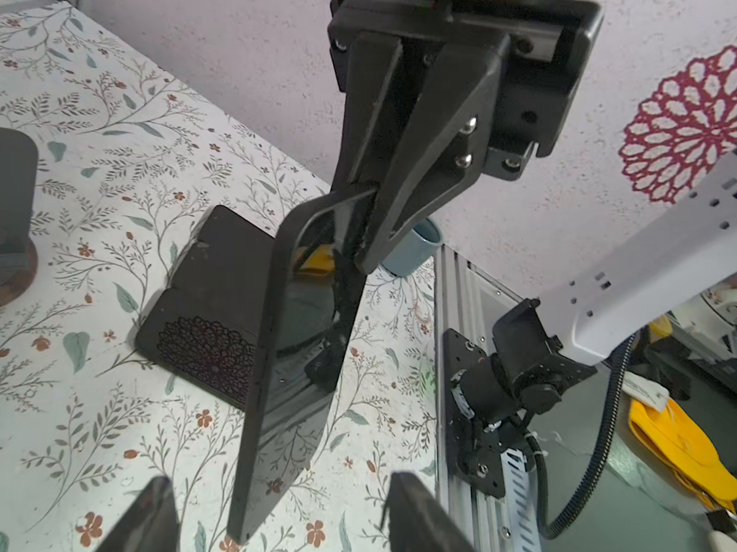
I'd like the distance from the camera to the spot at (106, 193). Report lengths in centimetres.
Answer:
39.3 cm
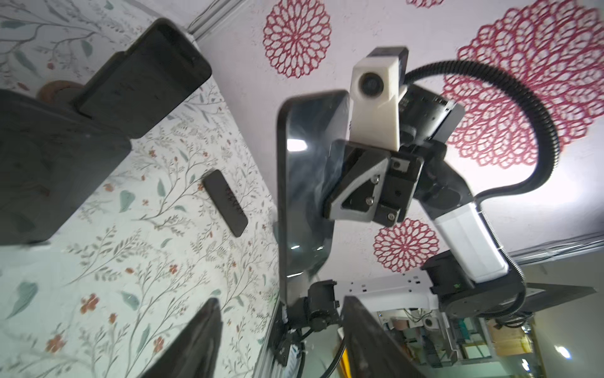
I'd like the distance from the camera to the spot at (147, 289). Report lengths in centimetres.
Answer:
28.0 cm
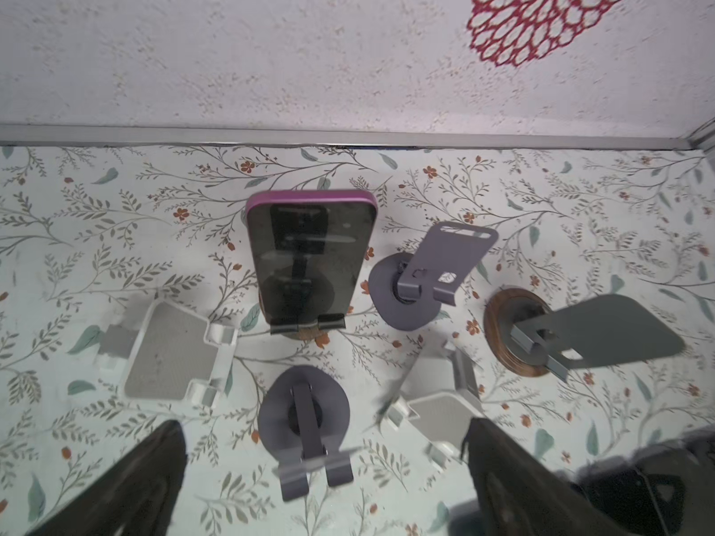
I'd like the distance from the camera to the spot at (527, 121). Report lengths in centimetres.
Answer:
48.9 cm
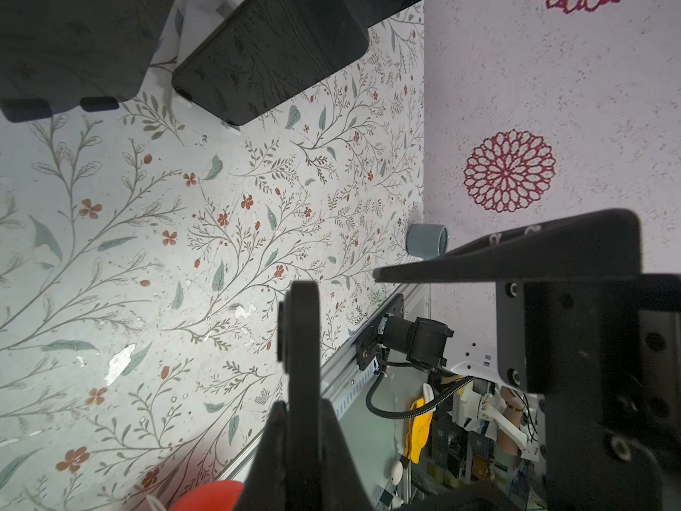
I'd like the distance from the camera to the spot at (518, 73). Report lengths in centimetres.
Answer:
63.4 cm
